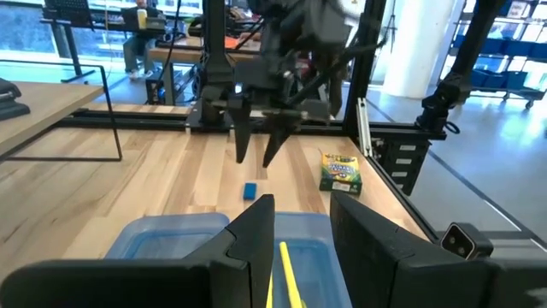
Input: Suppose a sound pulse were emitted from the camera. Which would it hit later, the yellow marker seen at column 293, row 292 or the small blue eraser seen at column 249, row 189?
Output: the small blue eraser
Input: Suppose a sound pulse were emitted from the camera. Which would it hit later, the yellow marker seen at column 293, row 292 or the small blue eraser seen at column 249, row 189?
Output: the small blue eraser
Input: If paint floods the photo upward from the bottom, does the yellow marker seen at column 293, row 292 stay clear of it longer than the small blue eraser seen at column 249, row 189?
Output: no
